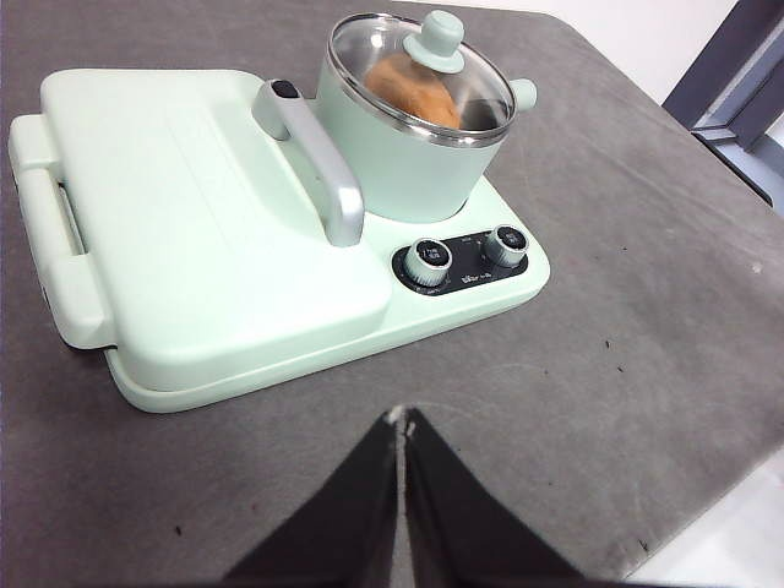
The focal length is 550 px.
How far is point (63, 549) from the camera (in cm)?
29.0
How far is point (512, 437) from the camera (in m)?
0.428
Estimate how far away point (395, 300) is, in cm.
39.7
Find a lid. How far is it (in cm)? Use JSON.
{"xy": [365, 39], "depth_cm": 44.6}
